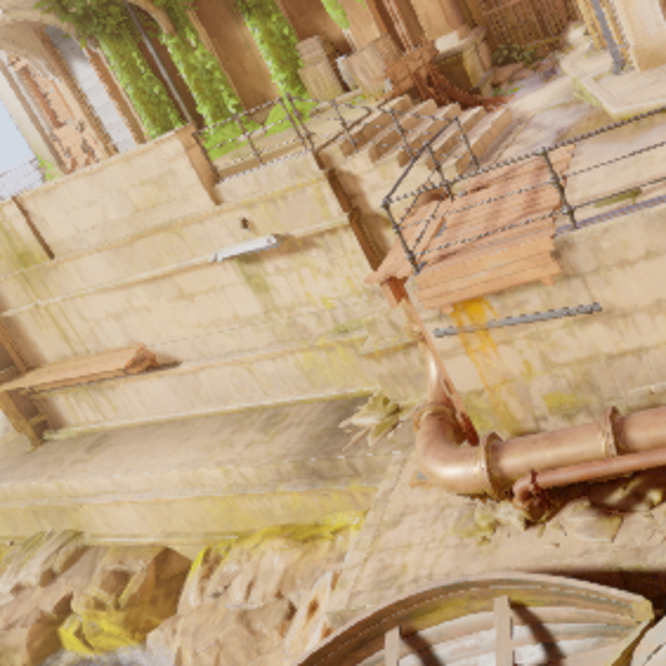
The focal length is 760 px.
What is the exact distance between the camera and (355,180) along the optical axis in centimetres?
1271

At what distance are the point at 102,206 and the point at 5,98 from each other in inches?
410

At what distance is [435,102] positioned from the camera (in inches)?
593

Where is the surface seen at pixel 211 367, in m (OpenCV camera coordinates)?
(-2.34, 0.54, 16.67)

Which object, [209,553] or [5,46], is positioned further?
[5,46]

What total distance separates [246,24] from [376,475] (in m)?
11.0

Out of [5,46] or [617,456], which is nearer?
[617,456]

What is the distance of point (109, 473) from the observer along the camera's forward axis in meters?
17.5

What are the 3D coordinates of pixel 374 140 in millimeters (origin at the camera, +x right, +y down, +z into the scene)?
(705, -3336, 12827)

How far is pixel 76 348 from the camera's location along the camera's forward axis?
1921 cm

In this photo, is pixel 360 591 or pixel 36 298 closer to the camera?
pixel 360 591

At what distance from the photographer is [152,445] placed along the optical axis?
17668mm

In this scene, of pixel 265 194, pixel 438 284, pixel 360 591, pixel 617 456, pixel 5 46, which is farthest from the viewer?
pixel 5 46

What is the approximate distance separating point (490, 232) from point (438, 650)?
4990 mm

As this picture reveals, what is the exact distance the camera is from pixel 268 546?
570 inches

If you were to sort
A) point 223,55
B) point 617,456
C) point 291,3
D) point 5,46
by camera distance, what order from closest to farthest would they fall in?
point 617,456
point 291,3
point 223,55
point 5,46

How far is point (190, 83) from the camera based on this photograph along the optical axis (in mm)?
19148

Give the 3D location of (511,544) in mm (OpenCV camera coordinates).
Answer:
(2200, 2472, 9556)

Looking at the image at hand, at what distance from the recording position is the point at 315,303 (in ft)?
47.5

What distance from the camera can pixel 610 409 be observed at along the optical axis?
8.30 m

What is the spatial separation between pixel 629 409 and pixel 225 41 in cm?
1428

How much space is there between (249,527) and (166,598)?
2.70 metres

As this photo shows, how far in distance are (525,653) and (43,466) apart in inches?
540
